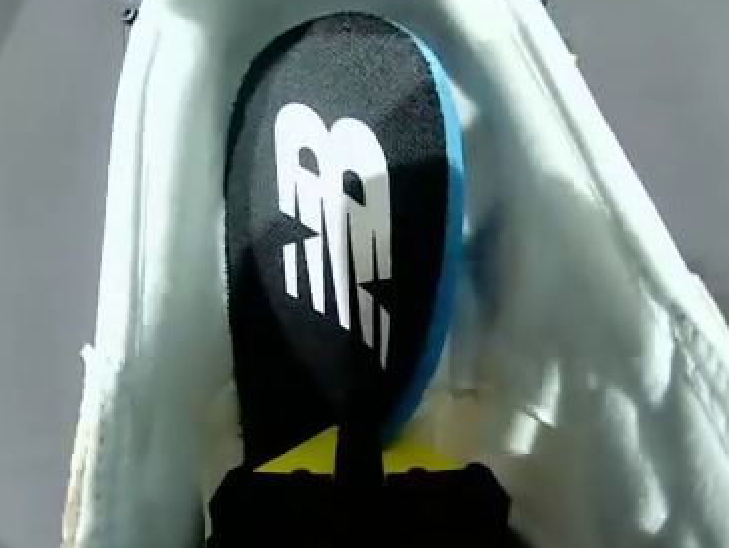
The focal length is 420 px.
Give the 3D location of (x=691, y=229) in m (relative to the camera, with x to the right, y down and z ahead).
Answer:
(0.126, -0.017, 0.128)

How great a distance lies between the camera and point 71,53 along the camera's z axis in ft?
0.552

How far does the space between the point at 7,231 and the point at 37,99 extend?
0.075m

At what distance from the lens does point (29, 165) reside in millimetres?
163

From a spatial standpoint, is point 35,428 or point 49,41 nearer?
point 35,428

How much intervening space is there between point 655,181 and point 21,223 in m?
0.282

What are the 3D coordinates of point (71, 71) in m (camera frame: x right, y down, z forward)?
(-0.154, -0.107, 0.166)

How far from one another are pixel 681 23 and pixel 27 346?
0.347 meters

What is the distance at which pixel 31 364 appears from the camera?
5.99 inches

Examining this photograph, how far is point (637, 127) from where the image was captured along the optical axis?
13.3cm

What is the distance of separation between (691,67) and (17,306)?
334mm

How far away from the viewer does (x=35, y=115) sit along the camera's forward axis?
0.167 metres

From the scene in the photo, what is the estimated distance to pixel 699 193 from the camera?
12.8 centimetres

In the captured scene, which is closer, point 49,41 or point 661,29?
point 661,29

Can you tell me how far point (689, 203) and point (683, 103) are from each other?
0.149 feet

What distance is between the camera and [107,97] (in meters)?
0.160

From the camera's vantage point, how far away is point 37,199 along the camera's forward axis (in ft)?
0.525

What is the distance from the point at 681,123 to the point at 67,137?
0.274m

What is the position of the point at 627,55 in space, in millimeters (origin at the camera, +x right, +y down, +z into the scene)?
(110, -91, 136)

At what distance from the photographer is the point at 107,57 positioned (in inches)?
6.44
